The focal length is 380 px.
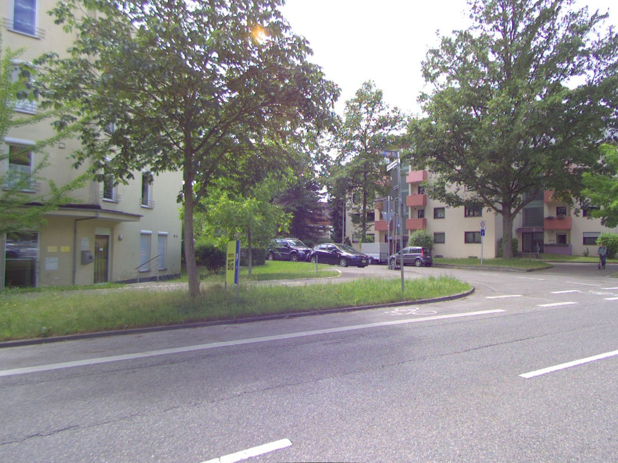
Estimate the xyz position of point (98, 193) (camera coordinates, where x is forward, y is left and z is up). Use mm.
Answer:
(17147, 9299, 1590)

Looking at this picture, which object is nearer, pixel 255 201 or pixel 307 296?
pixel 307 296

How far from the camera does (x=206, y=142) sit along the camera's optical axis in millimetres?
9689

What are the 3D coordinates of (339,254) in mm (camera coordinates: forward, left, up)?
(22766, -1862, -1351)

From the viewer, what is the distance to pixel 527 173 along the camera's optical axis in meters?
30.1

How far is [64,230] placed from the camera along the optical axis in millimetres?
15595

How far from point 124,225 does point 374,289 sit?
13845 mm

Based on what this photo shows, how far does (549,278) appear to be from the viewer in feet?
52.9

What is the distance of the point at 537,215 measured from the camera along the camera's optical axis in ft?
132

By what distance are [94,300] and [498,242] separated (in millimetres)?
37748

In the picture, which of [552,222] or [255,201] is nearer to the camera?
[255,201]

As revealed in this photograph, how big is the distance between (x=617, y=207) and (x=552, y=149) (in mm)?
5671

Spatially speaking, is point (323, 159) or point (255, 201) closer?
point (255, 201)

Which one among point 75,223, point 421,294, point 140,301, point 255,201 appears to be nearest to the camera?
point 140,301

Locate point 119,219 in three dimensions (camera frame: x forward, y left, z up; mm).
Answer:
(18487, 9058, 559)

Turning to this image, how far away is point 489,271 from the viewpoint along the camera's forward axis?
2003cm

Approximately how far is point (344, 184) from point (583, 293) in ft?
93.6

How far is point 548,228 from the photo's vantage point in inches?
1564

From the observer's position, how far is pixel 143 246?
20639 millimetres

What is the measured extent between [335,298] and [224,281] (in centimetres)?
306

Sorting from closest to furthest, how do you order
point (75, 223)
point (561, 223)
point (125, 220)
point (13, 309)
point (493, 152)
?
point (13, 309)
point (75, 223)
point (125, 220)
point (493, 152)
point (561, 223)

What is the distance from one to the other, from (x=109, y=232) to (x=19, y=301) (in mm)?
10833

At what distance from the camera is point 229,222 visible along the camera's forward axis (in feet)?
53.4
